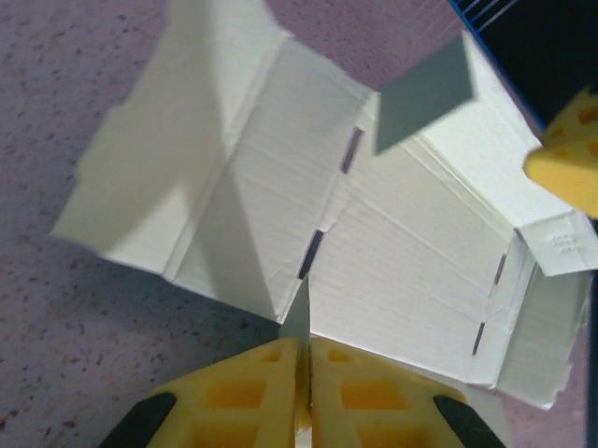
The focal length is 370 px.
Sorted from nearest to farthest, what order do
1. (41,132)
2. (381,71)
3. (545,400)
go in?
(41,132), (545,400), (381,71)

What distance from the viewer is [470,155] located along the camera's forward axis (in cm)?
17.4

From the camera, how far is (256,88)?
4.99 inches

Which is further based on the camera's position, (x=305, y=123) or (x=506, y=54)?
(x=506, y=54)

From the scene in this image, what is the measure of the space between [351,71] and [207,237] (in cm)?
24.6

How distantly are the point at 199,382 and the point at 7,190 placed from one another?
0.421 feet

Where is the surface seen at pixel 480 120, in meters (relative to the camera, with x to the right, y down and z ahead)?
(0.076, -0.043, 0.151)

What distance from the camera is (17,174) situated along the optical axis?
5.72 inches

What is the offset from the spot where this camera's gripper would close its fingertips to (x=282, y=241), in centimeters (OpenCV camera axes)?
(-0.7, -2.8, 4.4)

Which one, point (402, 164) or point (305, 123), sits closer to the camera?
point (305, 123)

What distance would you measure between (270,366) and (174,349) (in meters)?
0.10

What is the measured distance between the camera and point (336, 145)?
0.478ft

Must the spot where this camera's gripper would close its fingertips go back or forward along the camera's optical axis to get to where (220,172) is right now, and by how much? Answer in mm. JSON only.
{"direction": "forward", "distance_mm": 30}

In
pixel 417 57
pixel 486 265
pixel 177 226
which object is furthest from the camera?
pixel 417 57

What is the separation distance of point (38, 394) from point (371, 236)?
0.14m

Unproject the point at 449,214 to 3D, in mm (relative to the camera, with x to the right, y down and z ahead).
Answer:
(80, -5, 191)

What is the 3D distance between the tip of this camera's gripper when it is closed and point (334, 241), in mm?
65

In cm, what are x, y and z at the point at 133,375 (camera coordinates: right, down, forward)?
(-6.5, 6.0, 14.2)

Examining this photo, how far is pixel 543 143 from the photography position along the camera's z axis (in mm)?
167

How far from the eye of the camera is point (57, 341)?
133 mm

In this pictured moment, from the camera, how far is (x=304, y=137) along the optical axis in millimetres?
137

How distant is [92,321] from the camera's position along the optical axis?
14.1cm

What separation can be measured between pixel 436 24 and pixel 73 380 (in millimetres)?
535

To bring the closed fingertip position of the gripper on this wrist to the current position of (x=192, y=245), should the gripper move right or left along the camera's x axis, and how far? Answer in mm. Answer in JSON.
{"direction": "left", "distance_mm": 36}

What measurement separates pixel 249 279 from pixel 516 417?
0.25 m

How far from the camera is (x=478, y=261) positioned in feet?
0.70

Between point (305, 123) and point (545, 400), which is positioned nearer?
point (305, 123)
